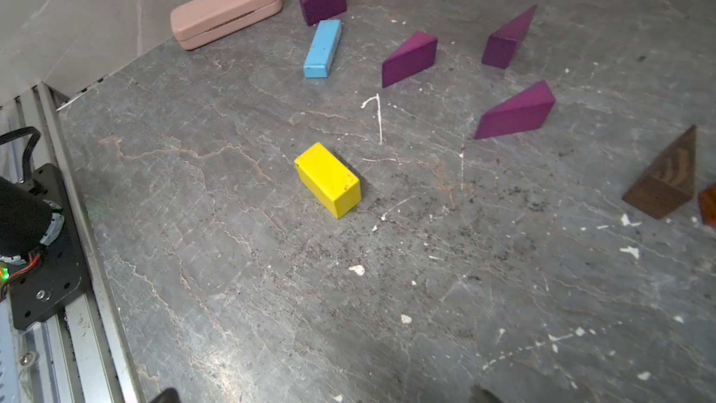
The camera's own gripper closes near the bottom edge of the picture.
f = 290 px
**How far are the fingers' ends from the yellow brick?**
approx 17.7 cm

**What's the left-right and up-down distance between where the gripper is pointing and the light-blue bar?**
0.8 cm to the left and 13.1 cm up to line up with the light-blue bar.

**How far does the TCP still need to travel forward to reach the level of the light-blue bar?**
36.2 cm in the pointing direction.

